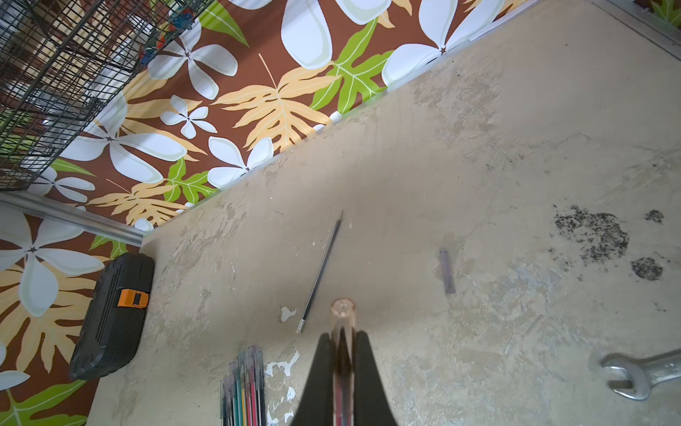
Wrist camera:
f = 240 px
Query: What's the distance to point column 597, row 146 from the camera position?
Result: 265 millimeters
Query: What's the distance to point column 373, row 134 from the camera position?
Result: 438 millimeters
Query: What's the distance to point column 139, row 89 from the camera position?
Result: 434 millimeters
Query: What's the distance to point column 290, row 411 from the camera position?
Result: 316 millimeters
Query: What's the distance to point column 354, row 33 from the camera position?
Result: 409 millimeters
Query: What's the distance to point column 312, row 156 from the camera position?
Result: 498 millimeters
